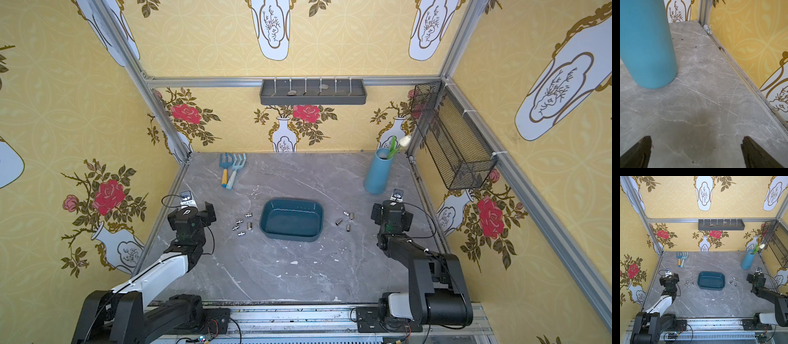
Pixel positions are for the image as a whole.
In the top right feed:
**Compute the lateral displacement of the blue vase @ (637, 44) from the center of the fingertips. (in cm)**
left 8.1 centimeters

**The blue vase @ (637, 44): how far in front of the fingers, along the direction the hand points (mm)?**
86 millimeters

